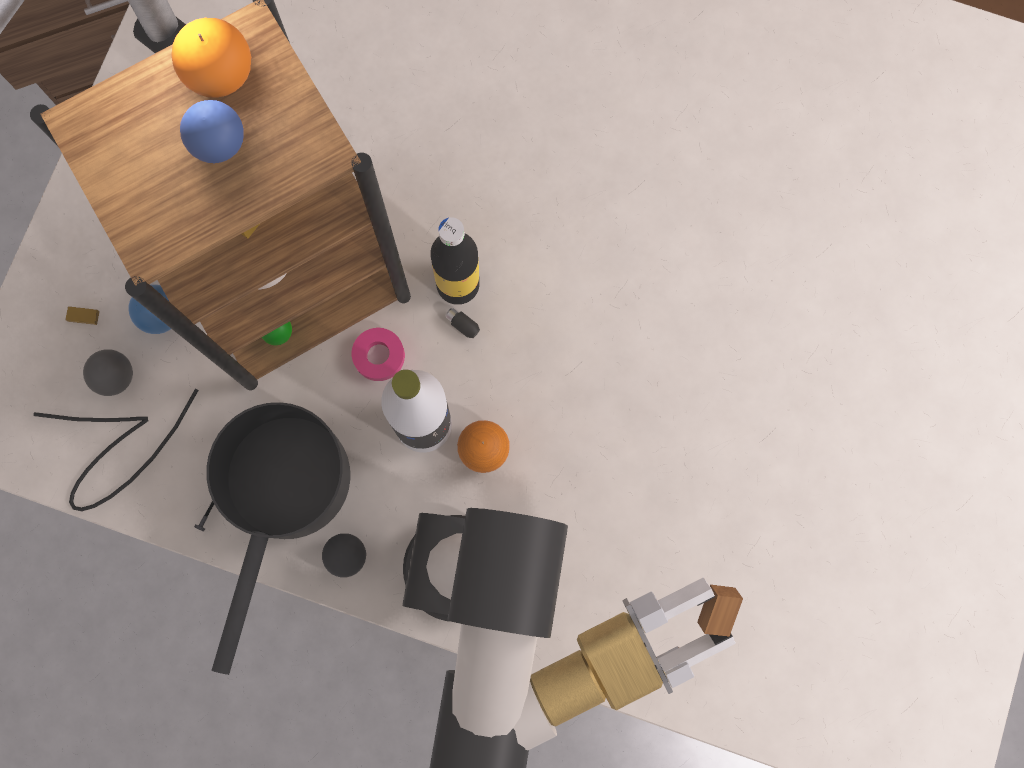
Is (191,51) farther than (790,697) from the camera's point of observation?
No

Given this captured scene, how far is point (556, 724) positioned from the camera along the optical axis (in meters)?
1.184

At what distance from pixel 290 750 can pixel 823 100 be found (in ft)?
5.429

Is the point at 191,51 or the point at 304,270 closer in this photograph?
the point at 191,51

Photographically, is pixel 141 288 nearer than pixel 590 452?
Yes

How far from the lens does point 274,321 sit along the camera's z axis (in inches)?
52.12

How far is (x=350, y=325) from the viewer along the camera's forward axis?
149.1 centimetres

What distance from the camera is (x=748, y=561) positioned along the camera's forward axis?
4.741 feet

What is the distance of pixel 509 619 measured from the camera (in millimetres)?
1037

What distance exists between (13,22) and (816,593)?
1.634 m

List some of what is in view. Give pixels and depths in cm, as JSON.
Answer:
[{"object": "ball", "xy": [107, 372], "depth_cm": 141.9}]

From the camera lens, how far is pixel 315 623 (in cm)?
233.9

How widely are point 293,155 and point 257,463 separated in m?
0.548

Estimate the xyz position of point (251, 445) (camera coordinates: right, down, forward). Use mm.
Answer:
(-349, 82, 1460)

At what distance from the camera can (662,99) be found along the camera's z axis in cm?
156.5

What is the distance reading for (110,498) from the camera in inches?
56.86

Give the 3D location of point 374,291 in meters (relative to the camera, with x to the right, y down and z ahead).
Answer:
(-0.188, -0.127, 1.494)

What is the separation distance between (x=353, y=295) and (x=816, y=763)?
86.4 centimetres
